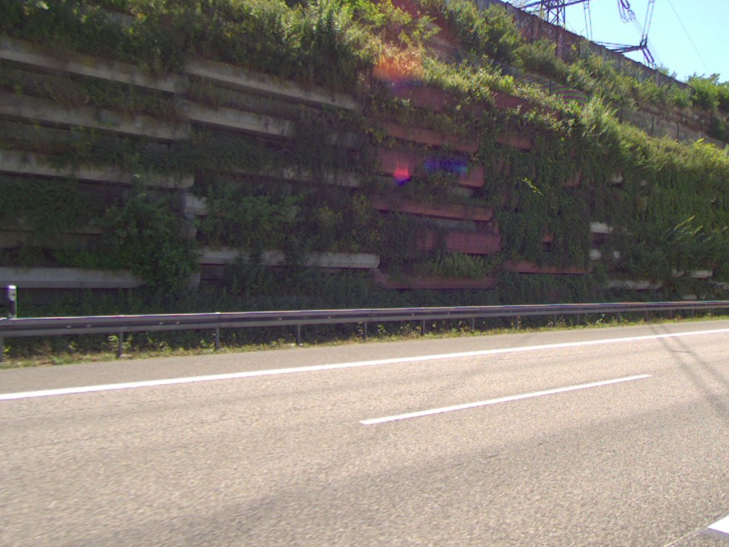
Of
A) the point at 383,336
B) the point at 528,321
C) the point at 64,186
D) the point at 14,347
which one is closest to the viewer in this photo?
the point at 14,347

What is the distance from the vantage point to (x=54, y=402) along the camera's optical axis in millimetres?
7771

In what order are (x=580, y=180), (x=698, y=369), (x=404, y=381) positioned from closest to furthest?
(x=404, y=381), (x=698, y=369), (x=580, y=180)

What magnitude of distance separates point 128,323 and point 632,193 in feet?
82.7

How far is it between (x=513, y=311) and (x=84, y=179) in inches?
482

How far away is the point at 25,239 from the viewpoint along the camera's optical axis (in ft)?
47.8

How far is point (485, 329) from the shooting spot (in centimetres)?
2004

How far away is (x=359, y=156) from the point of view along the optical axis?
66.9ft

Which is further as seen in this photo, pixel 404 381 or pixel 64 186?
pixel 64 186

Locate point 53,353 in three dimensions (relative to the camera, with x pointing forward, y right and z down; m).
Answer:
(12.05, -5.62, 1.40)

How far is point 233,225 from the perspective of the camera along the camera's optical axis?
17618 mm

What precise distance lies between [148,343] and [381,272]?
8.16 meters

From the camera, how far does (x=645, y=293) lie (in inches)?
1144

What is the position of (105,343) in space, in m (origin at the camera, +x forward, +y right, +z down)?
(13.76, -5.37, 1.42)

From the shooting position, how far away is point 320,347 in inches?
557

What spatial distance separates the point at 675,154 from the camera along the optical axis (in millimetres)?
33491

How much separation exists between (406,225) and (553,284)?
7555mm

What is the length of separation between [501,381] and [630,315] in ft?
60.6

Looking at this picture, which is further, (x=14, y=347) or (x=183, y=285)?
(x=183, y=285)

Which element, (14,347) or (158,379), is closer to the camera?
(158,379)

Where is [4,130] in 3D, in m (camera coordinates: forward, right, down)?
(14.58, -7.81, -2.99)

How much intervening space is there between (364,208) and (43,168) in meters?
8.66

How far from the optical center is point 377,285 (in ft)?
65.9
